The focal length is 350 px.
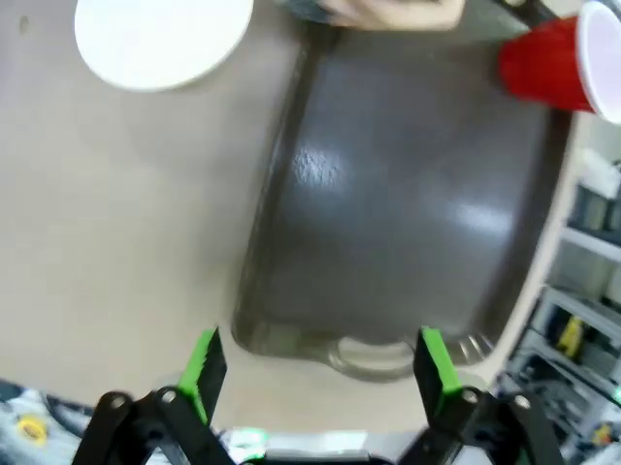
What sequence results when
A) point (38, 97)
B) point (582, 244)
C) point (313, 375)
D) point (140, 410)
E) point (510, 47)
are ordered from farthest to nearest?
point (582, 244), point (313, 375), point (510, 47), point (38, 97), point (140, 410)

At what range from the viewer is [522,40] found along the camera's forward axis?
9.13 inches

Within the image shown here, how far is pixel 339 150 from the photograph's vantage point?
0.27m

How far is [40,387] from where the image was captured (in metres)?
0.27

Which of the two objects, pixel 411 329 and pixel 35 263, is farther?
pixel 411 329

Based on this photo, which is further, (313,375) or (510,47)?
(313,375)

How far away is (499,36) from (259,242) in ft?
0.94

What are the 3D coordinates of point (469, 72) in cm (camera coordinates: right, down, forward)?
(13.5, -14.8, 26.5)

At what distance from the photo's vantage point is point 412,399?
1.243ft

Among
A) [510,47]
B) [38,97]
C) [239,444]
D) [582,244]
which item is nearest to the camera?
[38,97]

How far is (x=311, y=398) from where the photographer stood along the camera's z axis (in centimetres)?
34.4

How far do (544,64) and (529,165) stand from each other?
0.414 ft

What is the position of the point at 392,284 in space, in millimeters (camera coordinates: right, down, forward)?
(71, 41, 316)

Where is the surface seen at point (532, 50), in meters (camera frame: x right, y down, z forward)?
(0.177, -0.154, 0.219)

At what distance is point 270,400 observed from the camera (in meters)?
0.33

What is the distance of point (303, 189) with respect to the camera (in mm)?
269

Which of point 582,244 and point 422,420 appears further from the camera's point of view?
point 582,244

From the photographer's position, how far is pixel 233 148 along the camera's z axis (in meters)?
0.25

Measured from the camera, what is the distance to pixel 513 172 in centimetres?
30.9

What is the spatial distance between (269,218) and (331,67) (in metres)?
0.12

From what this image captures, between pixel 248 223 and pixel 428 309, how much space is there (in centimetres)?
19.6

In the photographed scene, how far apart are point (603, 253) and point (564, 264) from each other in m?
0.40

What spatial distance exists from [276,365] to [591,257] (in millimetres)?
2286
